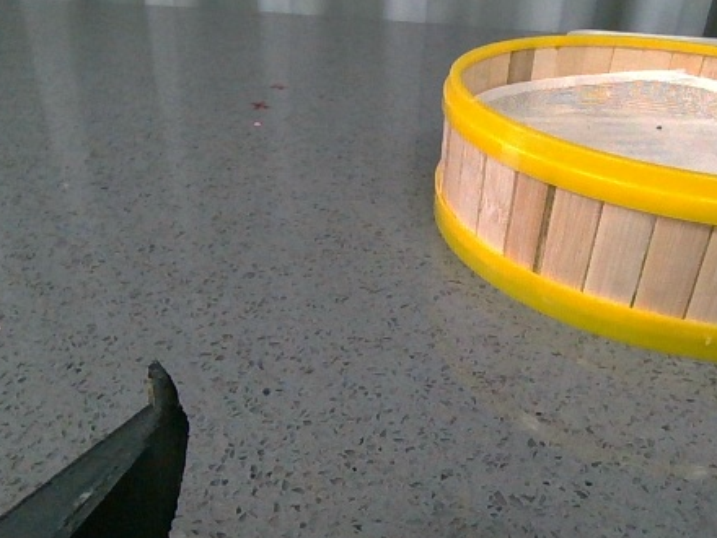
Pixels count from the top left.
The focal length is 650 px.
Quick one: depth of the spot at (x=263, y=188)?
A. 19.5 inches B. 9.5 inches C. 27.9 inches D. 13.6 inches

D

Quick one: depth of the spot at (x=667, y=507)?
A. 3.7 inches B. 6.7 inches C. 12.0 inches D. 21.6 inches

B

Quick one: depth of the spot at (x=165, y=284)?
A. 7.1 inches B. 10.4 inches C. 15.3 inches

B

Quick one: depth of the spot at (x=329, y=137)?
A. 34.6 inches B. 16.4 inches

B

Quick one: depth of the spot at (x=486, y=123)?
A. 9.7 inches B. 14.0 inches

A

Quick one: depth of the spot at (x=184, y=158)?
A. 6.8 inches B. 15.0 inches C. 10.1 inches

B

